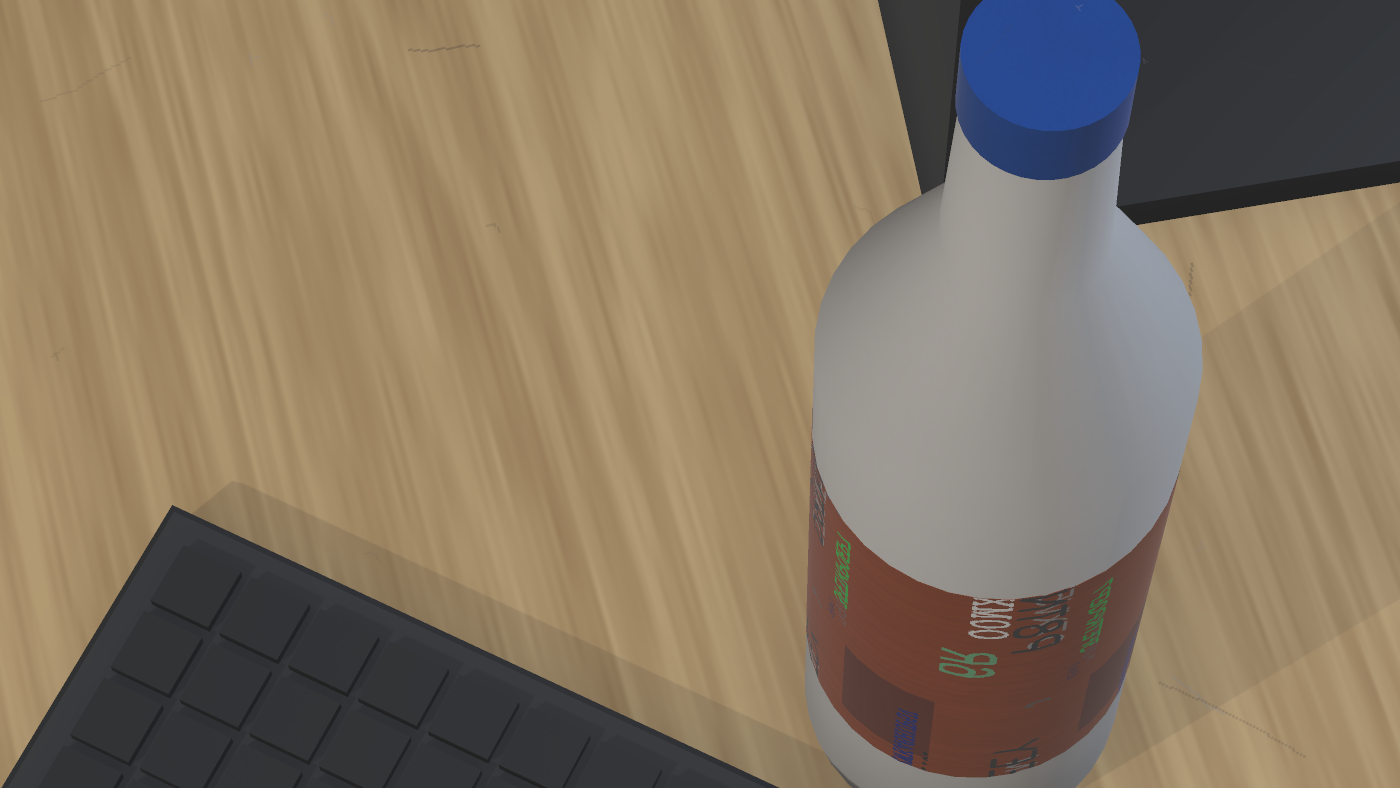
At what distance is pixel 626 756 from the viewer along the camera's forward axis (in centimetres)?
84.5

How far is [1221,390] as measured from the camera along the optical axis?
0.902 m

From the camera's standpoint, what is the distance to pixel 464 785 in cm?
84.3

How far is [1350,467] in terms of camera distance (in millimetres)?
892

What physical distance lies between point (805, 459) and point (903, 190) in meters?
0.080

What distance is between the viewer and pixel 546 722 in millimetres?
849

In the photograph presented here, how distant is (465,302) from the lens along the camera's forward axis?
0.915 metres

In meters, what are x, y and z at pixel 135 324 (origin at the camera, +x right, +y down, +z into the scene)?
(-0.144, -0.018, 0.914)

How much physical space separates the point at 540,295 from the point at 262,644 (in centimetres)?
12.1

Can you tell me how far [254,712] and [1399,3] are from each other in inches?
13.70

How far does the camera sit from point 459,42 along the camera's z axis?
37.32 inches

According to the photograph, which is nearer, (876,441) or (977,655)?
(876,441)

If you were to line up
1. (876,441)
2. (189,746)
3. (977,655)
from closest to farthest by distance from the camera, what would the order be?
1. (876,441)
2. (977,655)
3. (189,746)

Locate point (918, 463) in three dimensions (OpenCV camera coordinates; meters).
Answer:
(0.042, 0.013, 0.681)

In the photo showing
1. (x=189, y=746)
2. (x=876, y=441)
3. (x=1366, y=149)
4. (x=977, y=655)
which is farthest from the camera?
(x=1366, y=149)

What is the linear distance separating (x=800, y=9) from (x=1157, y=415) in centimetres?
29.4

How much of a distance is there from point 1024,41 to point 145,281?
1.241 ft

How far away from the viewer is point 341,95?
94.2 centimetres

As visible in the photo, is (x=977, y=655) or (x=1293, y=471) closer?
(x=977, y=655)

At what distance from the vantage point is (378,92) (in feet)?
3.090

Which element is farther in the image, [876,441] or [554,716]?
[554,716]

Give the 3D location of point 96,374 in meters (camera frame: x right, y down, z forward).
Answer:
(-0.153, -0.005, 0.909)

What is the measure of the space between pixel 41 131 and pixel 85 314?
2.19 inches
